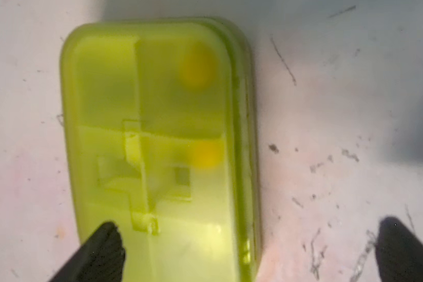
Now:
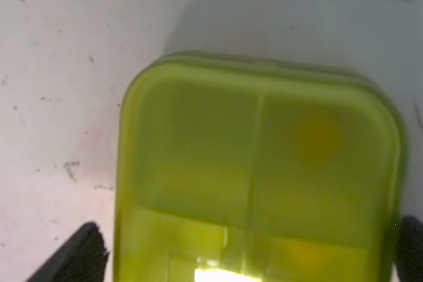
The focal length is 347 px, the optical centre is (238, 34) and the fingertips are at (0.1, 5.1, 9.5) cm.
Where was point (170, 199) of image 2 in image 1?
[96, 120]
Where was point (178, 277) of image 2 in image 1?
[105, 176]
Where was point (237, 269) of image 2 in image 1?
[140, 165]
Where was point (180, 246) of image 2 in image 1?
[105, 156]
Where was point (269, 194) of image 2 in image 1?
[152, 108]
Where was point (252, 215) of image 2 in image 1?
[144, 127]
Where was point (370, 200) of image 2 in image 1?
[216, 105]
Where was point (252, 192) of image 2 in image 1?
[141, 110]
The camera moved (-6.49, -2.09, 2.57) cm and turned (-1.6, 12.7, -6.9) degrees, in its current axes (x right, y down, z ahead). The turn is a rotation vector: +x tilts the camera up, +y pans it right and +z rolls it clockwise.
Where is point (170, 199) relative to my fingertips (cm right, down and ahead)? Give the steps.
Match in image 1: (96, 120)
Lens distortion: small
Corrected for the turn = (96, 120) rotated by (1.6, -12.7, 6.9) degrees = (-14, 96)
Shift in x = -14 - 170 = -184 px
Pixels from centre = -14 - 238 = -252 px
Depth = (focal length × move right - pixels from centre × move ahead) / shift = (347 × (-6.49) - (-252) × 2.57) / (-184) = (-2252.03 - (-647.64)) / (-184) = -1604.39 / (-184) = 8.7 cm
Right of the camera ≈ -1.7 cm
Down from the camera ≈ 3.8 cm
Offset = (right, down, depth) - fingertips = (-1.7, 3.8, 8.7) - (0.1, 5.1, 9.5) = (-1.8, -1.3, -0.8) cm
Between the fingers? maybe
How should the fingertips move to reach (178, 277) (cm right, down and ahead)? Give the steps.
Match in image 1: (105, 176)
Lens distortion: small
Corrected for the turn = (105, 176) rotated by (1.6, -12.7, 6.9) degrees = (-9, 158)
Shift in x = -9 - 178 = -187 px
Pixels from centre = -9 - 238 = -247 px
Depth = (focal length × move right - pixels from centre × move ahead) / shift = (347 × (-6.49) - (-247) × 2.57) / (-187) = (-2252.03 - (-634.79)) / (-187) = -1617.24 / (-187) = 8.6 cm
Right of the camera ≈ -1.5 cm
Down from the camera ≈ 5.6 cm
Offset = (right, down, depth) - fingertips = (-1.5, 5.6, 8.6) - (0.1, 5.1, 9.5) = (-1.6, 0.5, -0.9) cm
Between the fingers? yes
